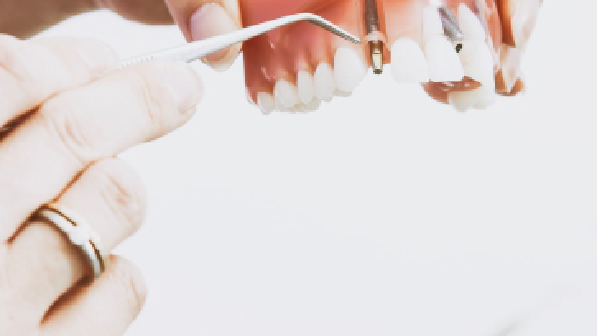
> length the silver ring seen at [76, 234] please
Approximately 19 millimetres.
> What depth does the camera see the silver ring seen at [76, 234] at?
Roughly 268 millimetres from the viewpoint.
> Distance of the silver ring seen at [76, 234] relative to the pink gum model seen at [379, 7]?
The distance is about 116 millimetres.
